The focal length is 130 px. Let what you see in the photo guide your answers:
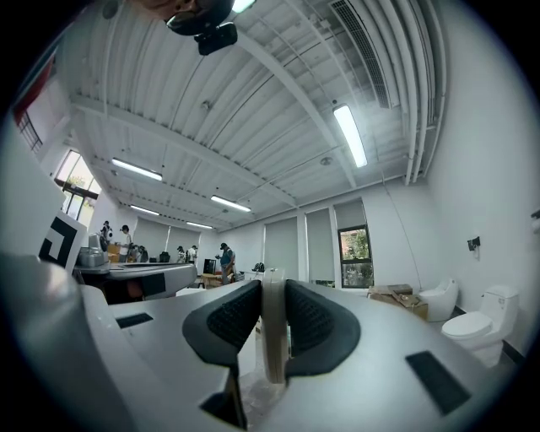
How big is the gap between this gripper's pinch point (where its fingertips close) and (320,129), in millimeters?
2122

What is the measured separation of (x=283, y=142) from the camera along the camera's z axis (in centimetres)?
209.2

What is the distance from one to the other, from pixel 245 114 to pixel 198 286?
327.2 centimetres

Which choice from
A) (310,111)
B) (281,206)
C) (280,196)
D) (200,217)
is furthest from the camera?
(200,217)

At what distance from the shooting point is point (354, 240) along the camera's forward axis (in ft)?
10.097

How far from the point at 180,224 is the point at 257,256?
166.61 inches

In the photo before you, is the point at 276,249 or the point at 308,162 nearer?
the point at 308,162

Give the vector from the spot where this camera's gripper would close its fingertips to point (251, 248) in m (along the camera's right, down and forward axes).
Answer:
(-0.967, 1.311, 5.314)

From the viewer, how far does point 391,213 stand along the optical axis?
2.442m

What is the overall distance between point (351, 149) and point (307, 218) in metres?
2.633

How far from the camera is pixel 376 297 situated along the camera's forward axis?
135.2 centimetres

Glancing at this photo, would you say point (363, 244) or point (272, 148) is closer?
point (272, 148)

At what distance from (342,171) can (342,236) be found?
5.755 feet

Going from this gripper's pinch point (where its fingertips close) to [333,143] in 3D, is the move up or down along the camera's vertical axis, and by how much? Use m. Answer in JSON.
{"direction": "up", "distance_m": 1.269}

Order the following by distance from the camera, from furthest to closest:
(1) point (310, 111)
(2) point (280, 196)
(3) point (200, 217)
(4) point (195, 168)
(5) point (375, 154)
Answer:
(3) point (200, 217) > (2) point (280, 196) > (4) point (195, 168) > (5) point (375, 154) > (1) point (310, 111)

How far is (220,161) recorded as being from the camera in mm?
2336

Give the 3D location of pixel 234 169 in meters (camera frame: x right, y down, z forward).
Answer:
(-0.833, -1.020, 2.554)

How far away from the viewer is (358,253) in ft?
9.665

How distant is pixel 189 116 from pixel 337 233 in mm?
4178

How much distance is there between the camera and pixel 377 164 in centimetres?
232.7

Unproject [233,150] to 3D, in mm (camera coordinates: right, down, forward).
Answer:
(-785, -1305, 2277)

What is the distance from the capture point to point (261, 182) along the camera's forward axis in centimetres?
308.7

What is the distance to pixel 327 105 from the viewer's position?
139.1 cm

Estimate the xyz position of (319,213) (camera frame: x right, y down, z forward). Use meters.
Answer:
(1.431, -0.128, 3.851)

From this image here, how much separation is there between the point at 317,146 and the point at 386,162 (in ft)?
5.738

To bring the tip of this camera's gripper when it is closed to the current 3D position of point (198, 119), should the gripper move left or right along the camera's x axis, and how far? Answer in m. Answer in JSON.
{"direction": "left", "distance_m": 1.189}

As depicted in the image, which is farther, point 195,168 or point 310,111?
point 195,168
